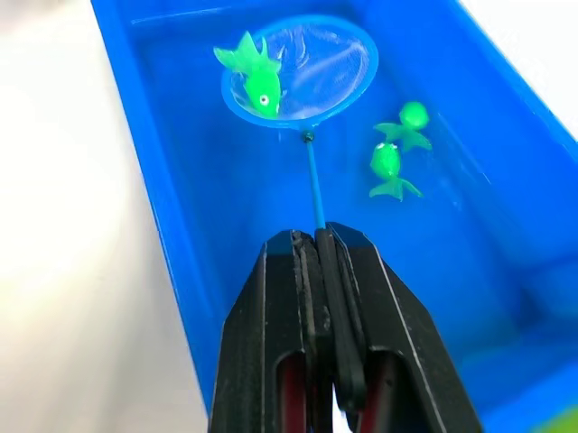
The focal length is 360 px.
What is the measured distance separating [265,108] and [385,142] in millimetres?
86

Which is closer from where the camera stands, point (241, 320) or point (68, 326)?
point (241, 320)

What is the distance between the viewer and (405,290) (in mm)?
65

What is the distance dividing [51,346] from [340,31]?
21.9cm

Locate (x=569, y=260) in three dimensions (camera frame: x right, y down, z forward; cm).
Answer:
(13.4, 2.2, 16.6)

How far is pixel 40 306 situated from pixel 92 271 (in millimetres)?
30

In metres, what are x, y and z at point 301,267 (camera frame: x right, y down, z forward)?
(0.002, 0.011, 0.071)

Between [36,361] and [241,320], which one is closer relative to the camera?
[241,320]

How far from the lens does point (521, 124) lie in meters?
0.175

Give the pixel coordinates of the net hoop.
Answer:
[300, 70]

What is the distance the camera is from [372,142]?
0.724 feet

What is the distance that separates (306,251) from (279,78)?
5.13 inches

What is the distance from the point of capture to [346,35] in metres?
0.183

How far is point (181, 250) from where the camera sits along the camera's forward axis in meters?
0.131

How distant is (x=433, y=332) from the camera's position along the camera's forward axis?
59 millimetres

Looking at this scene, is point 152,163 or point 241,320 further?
point 152,163

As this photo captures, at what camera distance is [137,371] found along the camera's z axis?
0.173m

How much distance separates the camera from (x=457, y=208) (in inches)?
8.24
